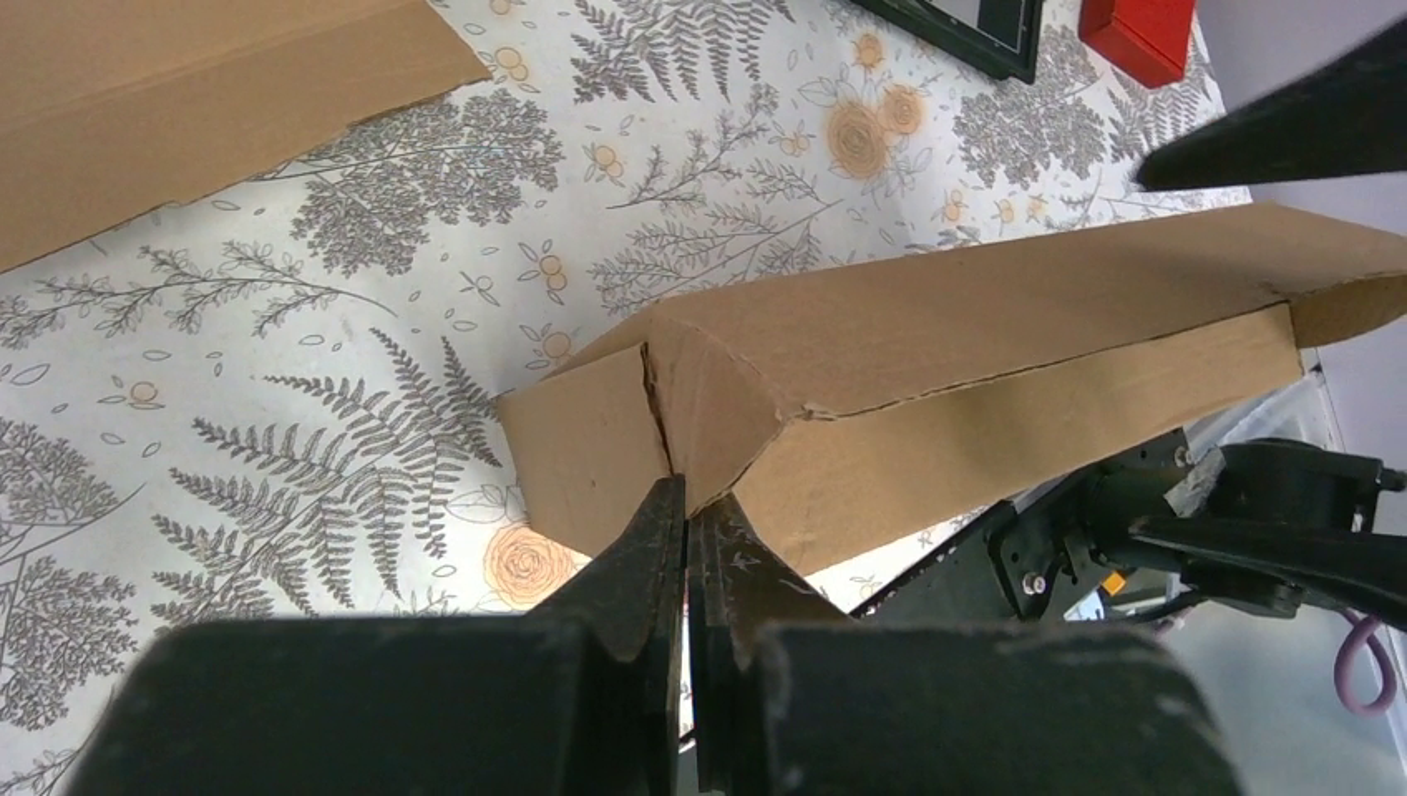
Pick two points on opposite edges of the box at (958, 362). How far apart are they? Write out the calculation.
Actual span ≈ 7.0 cm
Endpoints: (940, 252), (983, 503)
Span in pixels = √((983 - 940)² + (503 - 252)²) = 255 px
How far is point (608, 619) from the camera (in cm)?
7.6
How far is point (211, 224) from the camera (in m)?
0.271
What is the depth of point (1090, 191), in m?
0.492
